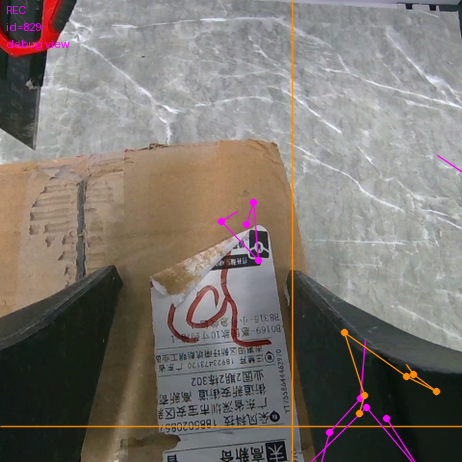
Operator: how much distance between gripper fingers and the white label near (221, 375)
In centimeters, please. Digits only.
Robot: 3.7
